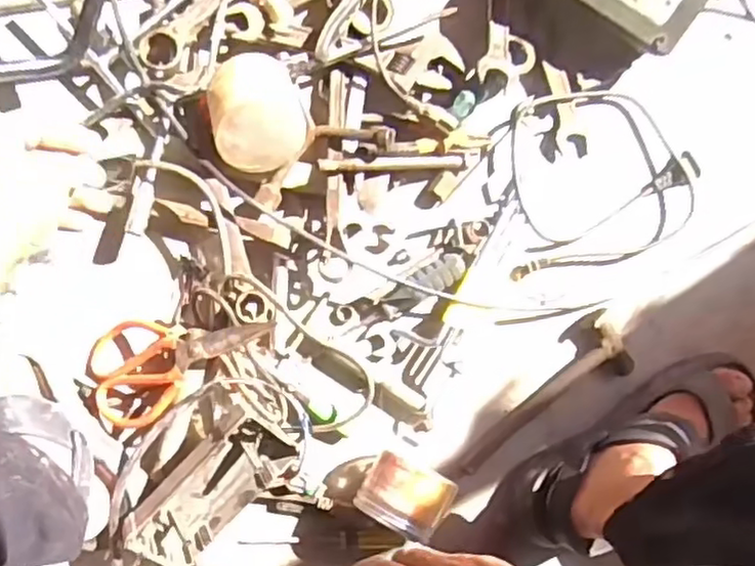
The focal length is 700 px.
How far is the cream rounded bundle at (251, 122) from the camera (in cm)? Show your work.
Edges: (257, 52), (257, 176)
Real span parallel to the image plane ≈ 11.4 cm
Apparent span = 176 − 52 = 124 px
Depth = focal length × real span ÷ apparent span = 700 × 11.4 ÷ 124 = 64.4 cm
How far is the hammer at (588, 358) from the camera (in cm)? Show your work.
Edges: (441, 468), (627, 350)
Real span parallel to the image plane ≈ 22.6 cm
Apparent span = √((627 − 441)² + (468 − 350)²) = 220 px
Depth = focal length × real span ÷ apparent span = 700 × 22.6 ÷ 220 = 71.9 cm
